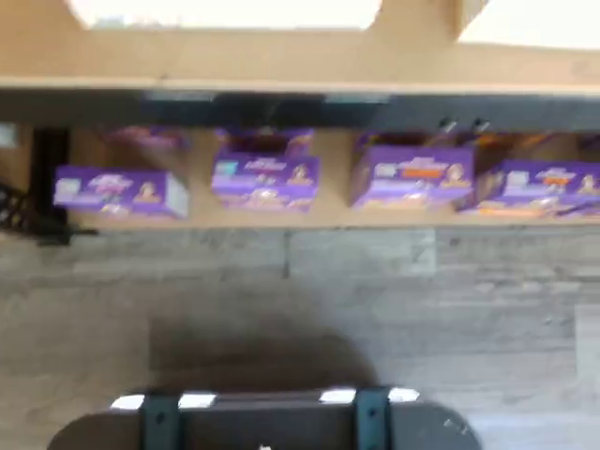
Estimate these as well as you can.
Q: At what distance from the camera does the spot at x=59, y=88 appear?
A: Roughly 294 mm.
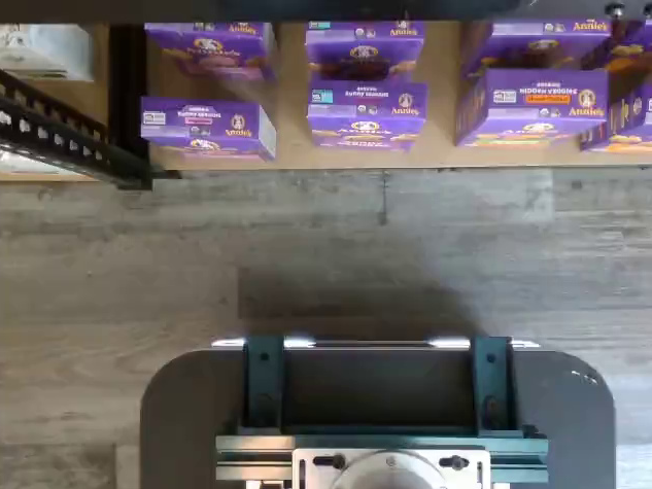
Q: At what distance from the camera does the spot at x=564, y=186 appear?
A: Roughly 1017 mm.
